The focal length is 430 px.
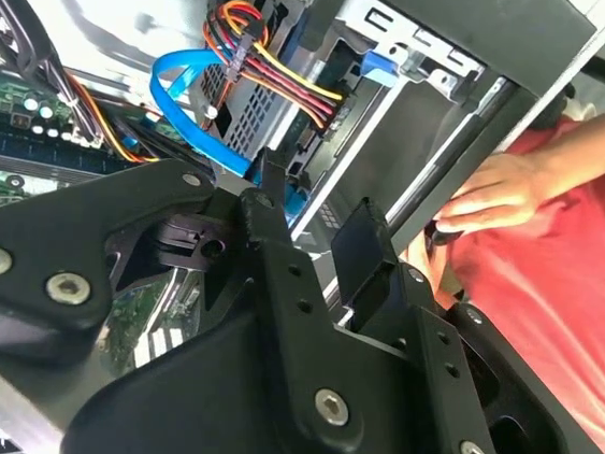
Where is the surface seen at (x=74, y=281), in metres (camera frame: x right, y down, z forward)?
(-0.037, 0.009, 0.068)

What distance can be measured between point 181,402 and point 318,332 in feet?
0.089

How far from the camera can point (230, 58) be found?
0.173 m

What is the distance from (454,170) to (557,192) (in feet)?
1.303

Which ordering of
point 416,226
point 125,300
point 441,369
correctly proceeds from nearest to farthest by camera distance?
point 441,369, point 416,226, point 125,300

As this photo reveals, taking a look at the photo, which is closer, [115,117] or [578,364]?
[115,117]

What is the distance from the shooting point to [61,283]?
6.6 centimetres

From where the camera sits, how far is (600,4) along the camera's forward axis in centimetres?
41.7

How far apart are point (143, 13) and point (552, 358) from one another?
70.3 cm

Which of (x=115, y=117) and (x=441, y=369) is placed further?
(x=115, y=117)

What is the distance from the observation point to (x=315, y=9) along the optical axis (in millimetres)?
145

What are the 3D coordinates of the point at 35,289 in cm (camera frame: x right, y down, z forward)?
(-4.1, 1.0, 6.3)

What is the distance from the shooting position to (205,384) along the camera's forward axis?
67 mm

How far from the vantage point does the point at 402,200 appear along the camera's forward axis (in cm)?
24.0

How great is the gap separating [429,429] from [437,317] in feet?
0.111

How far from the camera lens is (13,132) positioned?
0.911 feet

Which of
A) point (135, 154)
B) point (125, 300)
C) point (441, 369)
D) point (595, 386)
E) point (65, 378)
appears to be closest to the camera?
point (65, 378)

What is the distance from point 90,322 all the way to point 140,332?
347mm

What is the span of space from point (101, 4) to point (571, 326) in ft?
2.313

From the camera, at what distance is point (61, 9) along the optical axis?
0.849ft

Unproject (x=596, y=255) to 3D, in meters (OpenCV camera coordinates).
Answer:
(0.434, 0.042, 0.639)

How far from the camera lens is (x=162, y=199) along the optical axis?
97 mm

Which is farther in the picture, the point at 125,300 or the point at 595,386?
the point at 595,386
